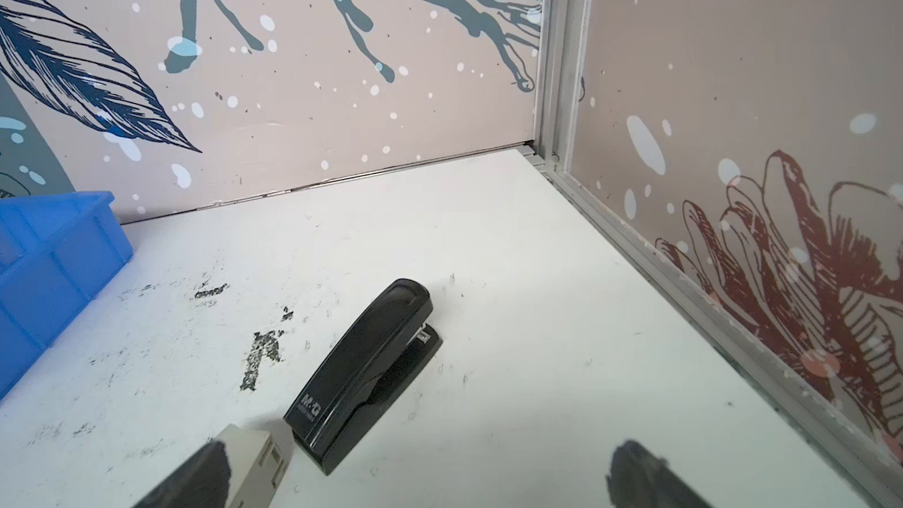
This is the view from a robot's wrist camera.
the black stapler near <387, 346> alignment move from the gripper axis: 0.019m to the left, then 0.055m down
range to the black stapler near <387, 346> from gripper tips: 0.118m
